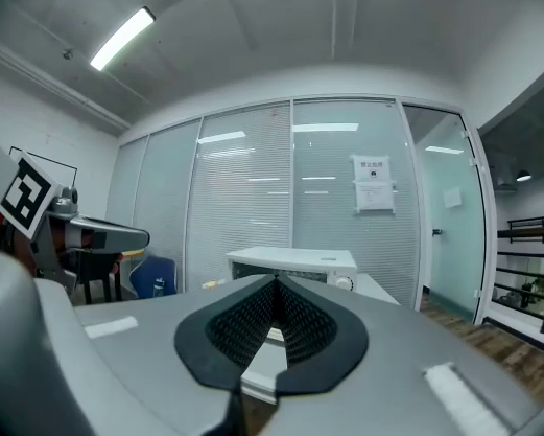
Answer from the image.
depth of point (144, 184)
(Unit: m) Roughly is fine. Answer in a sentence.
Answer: In camera coordinates, point (144, 184) has a depth of 1.8 metres.
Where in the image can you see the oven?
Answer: (294, 264)
